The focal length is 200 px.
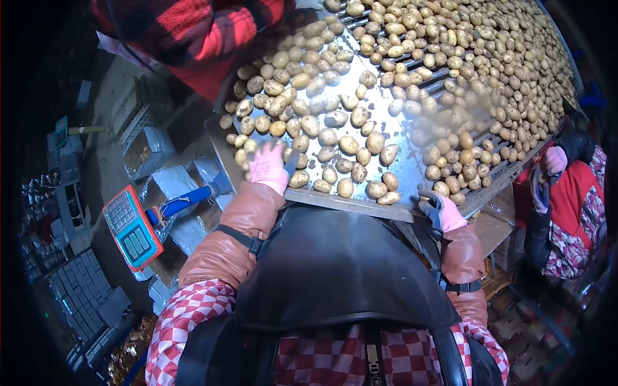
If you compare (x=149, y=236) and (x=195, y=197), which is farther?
(x=195, y=197)

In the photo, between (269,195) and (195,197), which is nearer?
(269,195)

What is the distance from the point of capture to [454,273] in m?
0.315

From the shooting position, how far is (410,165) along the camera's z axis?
539mm

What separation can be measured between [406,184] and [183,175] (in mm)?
1185

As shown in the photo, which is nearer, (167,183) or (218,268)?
(218,268)

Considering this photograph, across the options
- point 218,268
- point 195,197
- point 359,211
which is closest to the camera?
point 218,268

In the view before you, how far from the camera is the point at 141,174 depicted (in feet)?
4.054

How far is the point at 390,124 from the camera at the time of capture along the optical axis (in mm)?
511

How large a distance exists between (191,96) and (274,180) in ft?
5.442

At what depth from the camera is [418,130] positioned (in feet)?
1.638

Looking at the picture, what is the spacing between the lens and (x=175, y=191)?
0.848 metres

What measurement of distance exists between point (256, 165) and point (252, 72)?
0.925 feet

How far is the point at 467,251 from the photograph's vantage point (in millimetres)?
308

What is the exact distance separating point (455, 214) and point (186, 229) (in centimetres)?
131.5

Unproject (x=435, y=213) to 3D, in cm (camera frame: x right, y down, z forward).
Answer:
(25.9, 4.7, 39.6)

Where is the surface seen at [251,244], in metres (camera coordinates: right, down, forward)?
(-0.143, 0.105, 0.376)

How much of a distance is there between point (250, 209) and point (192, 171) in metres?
1.151

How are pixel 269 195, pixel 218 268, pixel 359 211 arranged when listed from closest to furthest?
pixel 218 268, pixel 269 195, pixel 359 211

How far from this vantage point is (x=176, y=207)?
0.648 m

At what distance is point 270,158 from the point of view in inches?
17.58

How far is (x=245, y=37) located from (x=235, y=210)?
0.338 metres

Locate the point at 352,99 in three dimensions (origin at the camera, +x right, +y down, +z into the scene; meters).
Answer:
(0.079, -0.241, 0.468)
